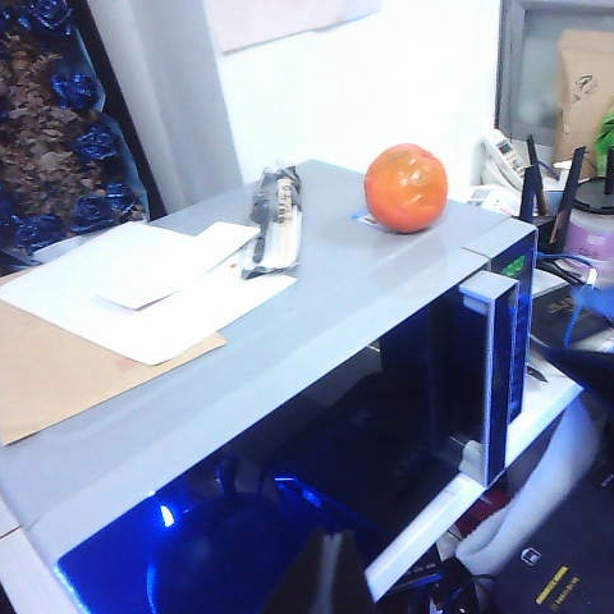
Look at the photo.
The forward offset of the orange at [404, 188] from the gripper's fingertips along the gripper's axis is 41.6 centimeters.
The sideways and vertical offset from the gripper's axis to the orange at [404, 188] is 1.9 centimeters to the right and 7.0 centimeters down.
